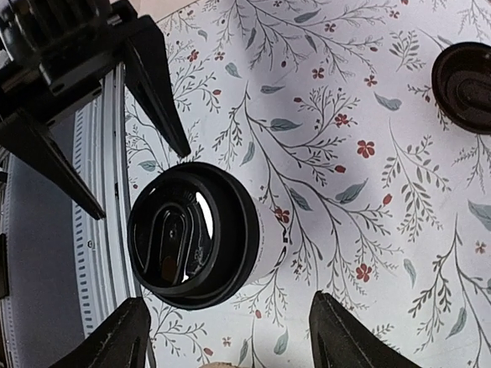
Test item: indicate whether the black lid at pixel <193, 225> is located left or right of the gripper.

Left.

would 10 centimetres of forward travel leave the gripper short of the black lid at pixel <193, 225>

no

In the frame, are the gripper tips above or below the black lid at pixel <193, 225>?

Below.

